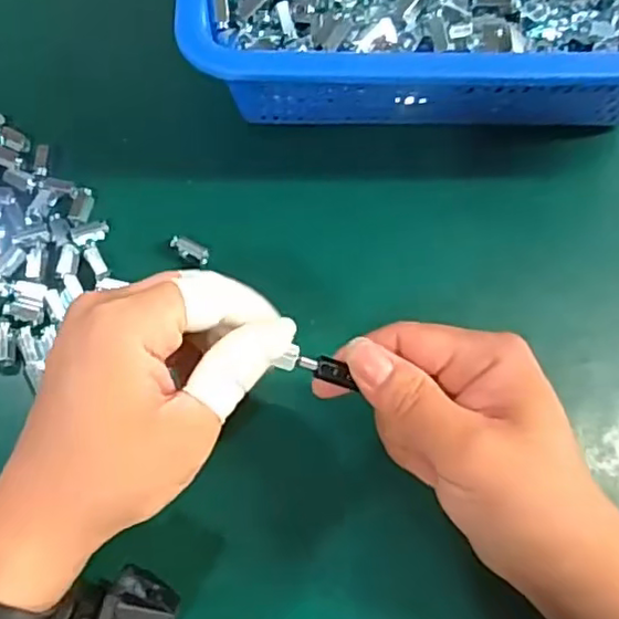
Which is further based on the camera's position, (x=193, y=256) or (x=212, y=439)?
(x=193, y=256)

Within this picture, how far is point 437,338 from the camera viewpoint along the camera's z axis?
300 mm

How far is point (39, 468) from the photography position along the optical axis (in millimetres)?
251

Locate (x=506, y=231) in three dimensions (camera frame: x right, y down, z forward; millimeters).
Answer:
(113, -47, 409)

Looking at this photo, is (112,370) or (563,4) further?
(563,4)

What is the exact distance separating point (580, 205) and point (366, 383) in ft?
0.672

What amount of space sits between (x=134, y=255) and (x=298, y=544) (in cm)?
17.5

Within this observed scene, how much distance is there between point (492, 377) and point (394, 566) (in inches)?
4.31

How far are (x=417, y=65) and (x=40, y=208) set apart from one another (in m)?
0.225

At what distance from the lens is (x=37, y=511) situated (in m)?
0.250

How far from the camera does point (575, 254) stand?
403 millimetres

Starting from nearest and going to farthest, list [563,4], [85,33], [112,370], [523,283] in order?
[112,370], [563,4], [523,283], [85,33]

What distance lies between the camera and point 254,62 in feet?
1.097

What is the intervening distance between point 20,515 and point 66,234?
0.587 ft

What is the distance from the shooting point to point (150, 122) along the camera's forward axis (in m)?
0.421

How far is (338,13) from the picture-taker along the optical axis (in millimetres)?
341

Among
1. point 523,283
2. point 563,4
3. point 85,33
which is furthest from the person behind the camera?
point 85,33

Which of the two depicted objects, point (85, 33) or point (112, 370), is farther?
point (85, 33)

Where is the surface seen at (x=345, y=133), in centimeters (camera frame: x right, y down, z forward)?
(2.2, -11.4, 43.5)

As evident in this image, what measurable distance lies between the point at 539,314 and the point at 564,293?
1.9 centimetres

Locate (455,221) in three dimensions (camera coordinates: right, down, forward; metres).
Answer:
(0.085, -0.054, 0.414)

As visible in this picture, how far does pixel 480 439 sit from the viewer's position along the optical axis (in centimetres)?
26.9

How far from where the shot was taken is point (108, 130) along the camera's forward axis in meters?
0.414
